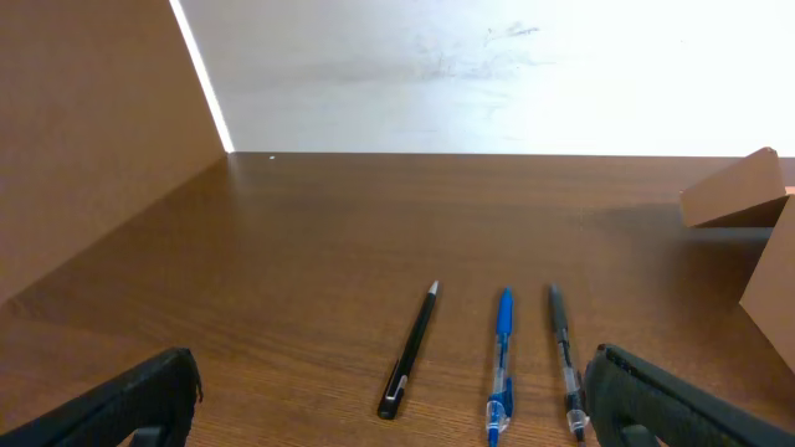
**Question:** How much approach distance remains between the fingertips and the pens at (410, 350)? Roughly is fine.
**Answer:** 17 centimetres

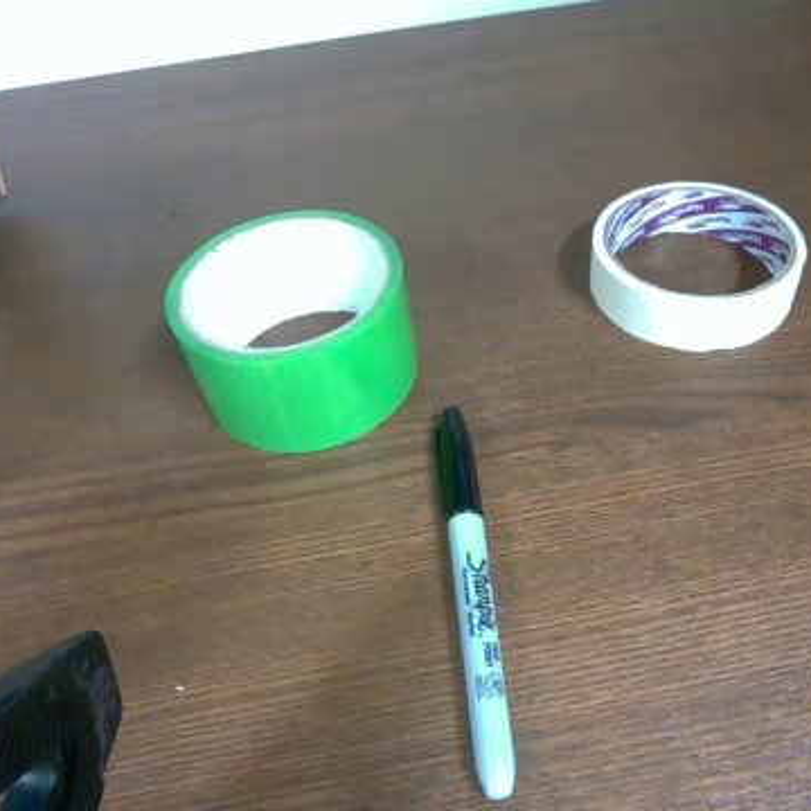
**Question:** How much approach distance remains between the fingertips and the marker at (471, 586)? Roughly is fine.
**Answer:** 11 centimetres

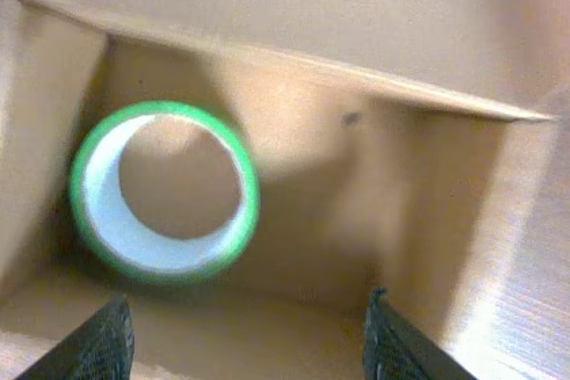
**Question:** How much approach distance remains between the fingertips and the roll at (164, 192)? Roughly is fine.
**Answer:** 16 centimetres

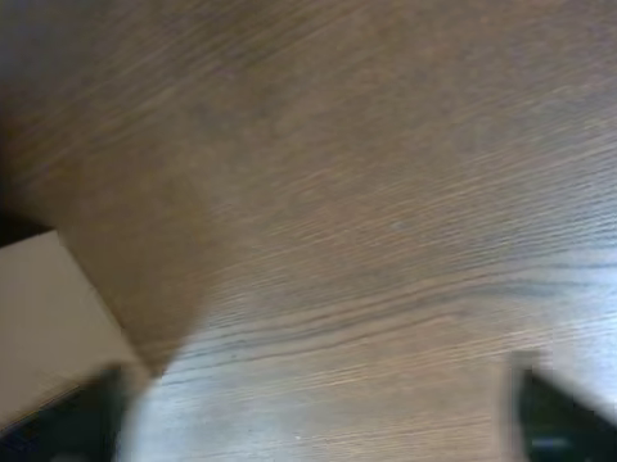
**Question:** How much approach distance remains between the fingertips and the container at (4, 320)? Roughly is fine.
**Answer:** 12 centimetres

